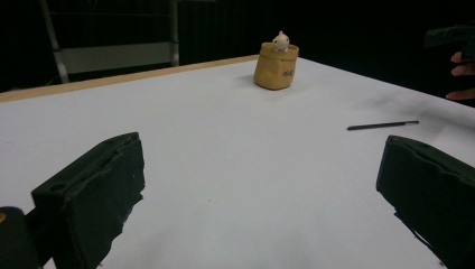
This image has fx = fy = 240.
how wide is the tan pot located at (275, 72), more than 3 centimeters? Yep.
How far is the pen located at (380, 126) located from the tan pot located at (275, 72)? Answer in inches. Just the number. 8.0
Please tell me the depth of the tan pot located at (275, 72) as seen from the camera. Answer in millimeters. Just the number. 463
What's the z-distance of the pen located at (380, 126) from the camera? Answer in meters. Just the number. 0.386
